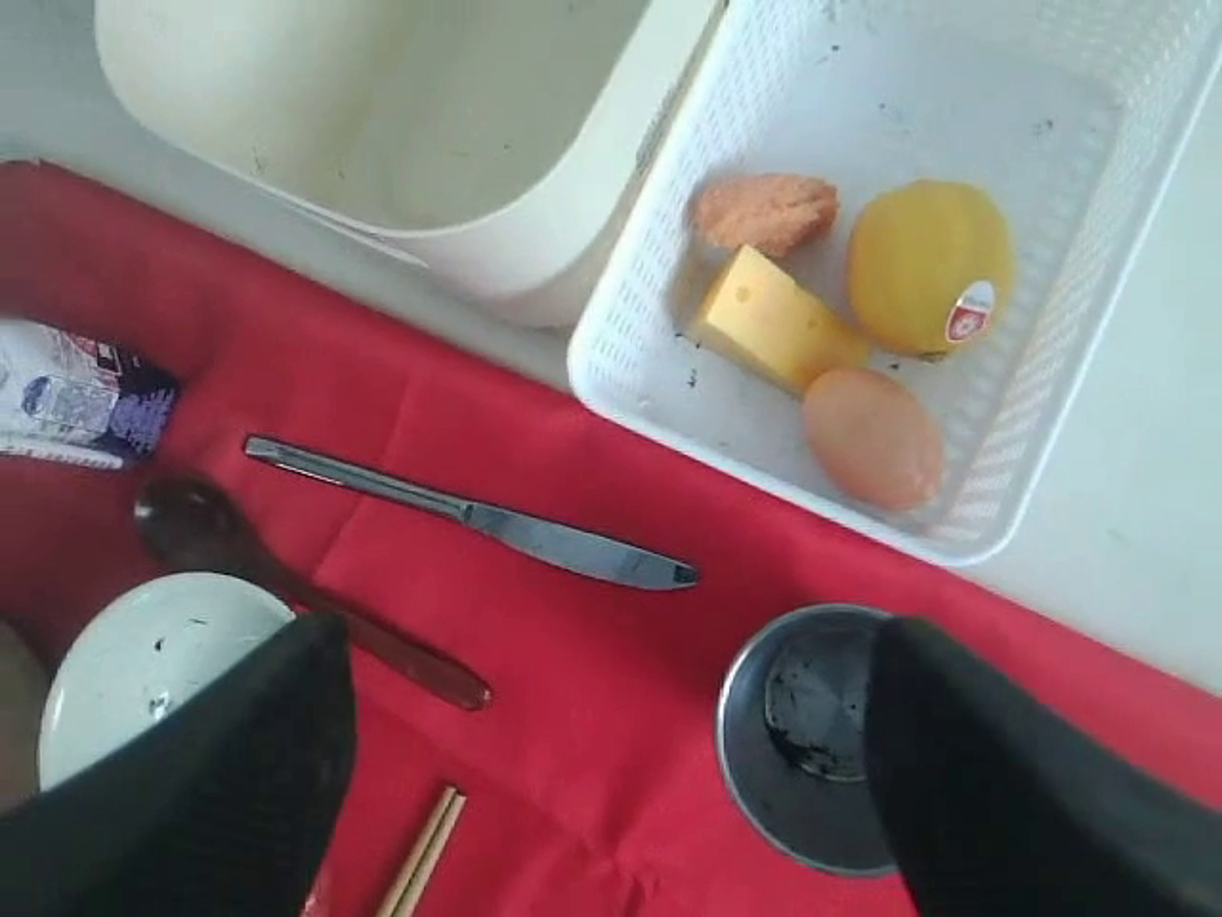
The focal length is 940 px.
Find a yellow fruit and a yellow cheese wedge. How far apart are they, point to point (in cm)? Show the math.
Yellow fruit: at (930, 249), depth ≈ 32.2 cm
Yellow cheese wedge: at (757, 316), depth ≈ 34.9 cm
Difference in the image plane ≈ 5.8 cm
Depth difference = 34.9 - 32.2 = 2.7 cm
Total distance = √(difference in the image plane² + depth difference²) = √(5.8² + 2.7²) = 6.4 cm
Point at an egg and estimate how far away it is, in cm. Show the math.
Position in the image: (871, 434)
Opposite edges: (815, 381), (931, 497)
Span in the image = √((931 - 815)² + (497 - 381)²) = 164 px
Physical span ≈ 5.9 cm
Distance = focal length × physical span / span in the image = 940 × 5.9 / 164 = 33.8 cm
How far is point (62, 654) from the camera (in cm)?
42.8
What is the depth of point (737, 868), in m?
0.35
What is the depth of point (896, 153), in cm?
38.4
